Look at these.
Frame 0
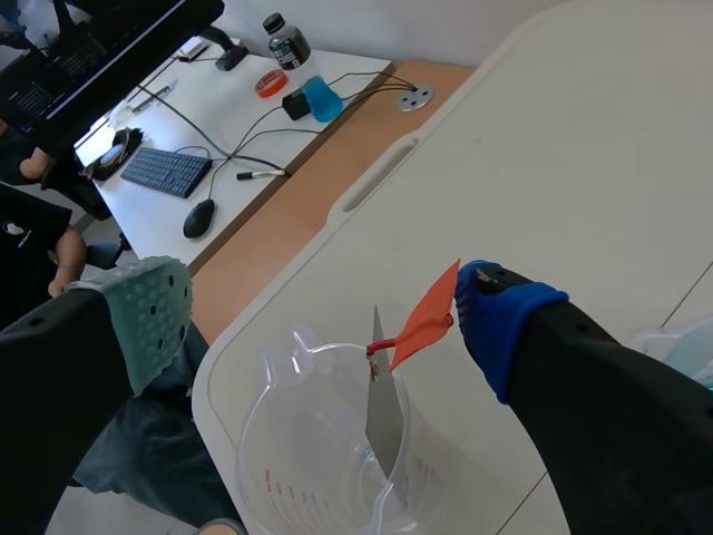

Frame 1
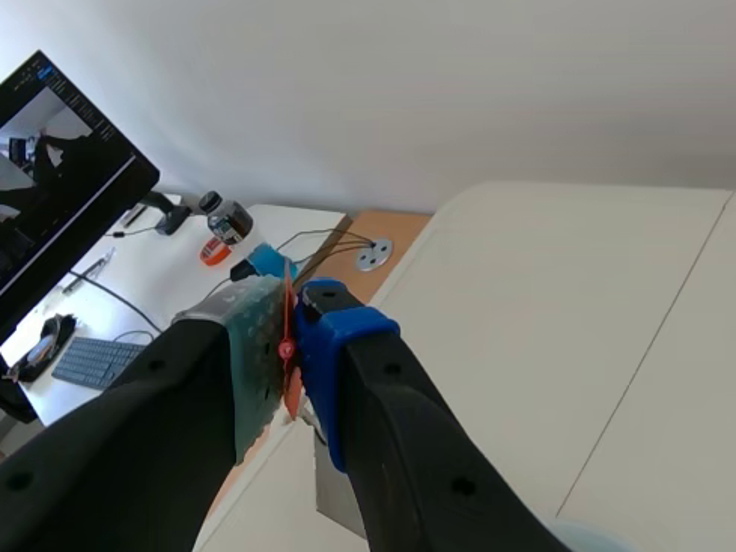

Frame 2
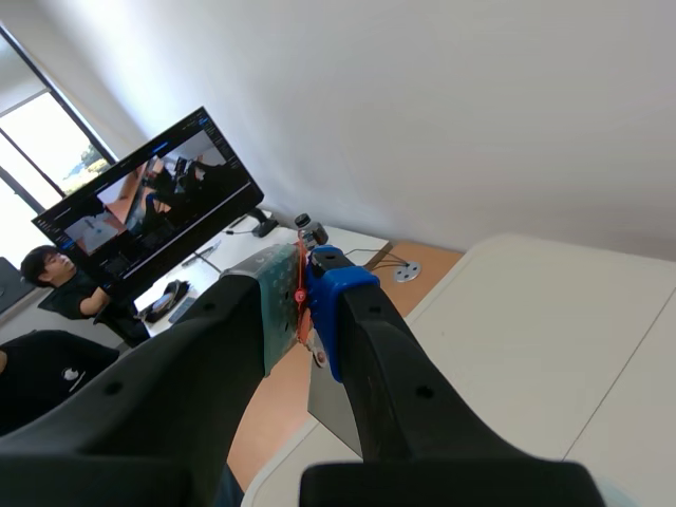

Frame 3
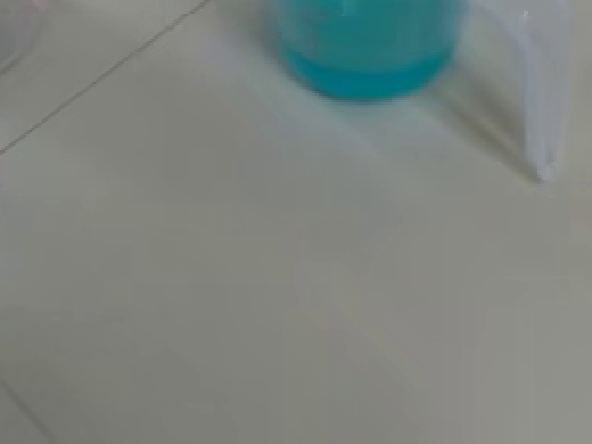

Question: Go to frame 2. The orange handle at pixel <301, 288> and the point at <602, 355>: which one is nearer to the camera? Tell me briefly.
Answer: The orange handle at pixel <301, 288> is in front.

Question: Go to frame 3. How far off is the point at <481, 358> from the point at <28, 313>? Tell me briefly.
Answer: Around 15.9 centimeters.

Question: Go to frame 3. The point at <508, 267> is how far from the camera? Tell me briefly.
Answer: 32.3 centimeters or so.

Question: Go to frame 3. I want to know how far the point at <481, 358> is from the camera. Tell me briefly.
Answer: That's 31.0 centimeters.

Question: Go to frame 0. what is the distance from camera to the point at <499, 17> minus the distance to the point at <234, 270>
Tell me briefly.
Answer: Looks like -11.1 centimeters.

